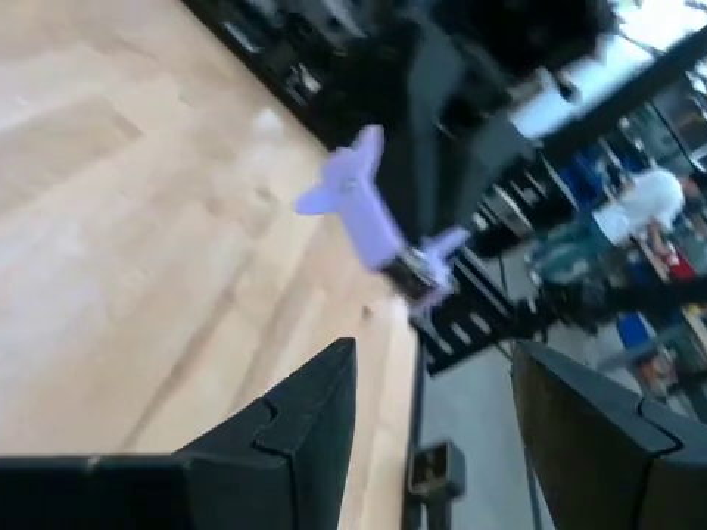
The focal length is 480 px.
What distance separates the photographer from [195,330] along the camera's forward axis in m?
0.367

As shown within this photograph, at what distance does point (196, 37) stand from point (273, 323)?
0.411 m

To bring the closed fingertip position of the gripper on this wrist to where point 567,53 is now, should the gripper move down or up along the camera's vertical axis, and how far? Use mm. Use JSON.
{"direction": "up", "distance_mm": 110}

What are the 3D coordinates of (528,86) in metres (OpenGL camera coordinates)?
(0.080, 0.082, -0.214)

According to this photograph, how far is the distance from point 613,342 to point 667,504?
15.484 ft

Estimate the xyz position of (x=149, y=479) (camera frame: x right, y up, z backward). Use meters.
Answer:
(-0.015, -0.016, -0.036)

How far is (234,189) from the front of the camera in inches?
19.85

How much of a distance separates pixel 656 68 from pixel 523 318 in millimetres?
446

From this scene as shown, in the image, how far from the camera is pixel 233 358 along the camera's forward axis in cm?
37.9

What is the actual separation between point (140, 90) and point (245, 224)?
0.543 ft

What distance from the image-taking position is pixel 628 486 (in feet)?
0.194

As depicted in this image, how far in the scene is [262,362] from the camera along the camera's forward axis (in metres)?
0.397

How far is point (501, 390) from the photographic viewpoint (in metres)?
2.730

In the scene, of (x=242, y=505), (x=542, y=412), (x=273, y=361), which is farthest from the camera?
(x=273, y=361)

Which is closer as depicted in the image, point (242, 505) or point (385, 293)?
point (242, 505)

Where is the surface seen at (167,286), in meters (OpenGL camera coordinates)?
(-0.141, -0.016, -0.372)

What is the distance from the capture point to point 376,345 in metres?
0.529

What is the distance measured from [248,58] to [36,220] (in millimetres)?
440

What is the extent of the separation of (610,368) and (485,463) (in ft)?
7.048

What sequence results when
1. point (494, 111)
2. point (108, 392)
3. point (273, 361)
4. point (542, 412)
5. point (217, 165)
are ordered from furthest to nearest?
1. point (217, 165)
2. point (273, 361)
3. point (108, 392)
4. point (494, 111)
5. point (542, 412)

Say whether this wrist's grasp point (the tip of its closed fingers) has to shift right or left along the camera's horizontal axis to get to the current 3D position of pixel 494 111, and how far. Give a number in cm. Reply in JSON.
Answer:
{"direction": "right", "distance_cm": 4.4}

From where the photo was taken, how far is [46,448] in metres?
0.256

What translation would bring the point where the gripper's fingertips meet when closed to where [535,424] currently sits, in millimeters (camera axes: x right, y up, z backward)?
(17, -10, 21)

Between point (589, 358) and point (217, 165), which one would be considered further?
point (589, 358)

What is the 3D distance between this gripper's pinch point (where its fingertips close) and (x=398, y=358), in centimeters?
44.7

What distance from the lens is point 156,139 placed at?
459 mm

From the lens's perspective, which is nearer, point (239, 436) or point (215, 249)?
point (239, 436)
